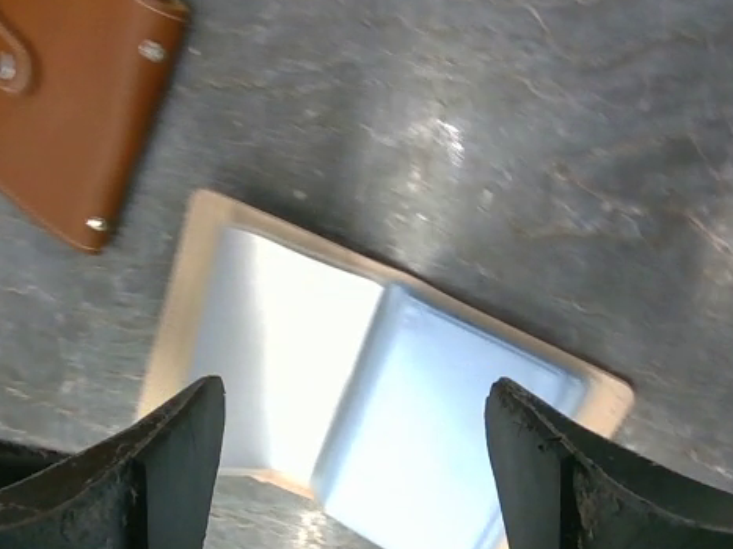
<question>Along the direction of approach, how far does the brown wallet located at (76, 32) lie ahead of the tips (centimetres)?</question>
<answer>13.3 cm</answer>
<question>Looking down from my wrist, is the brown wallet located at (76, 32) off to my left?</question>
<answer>yep</answer>
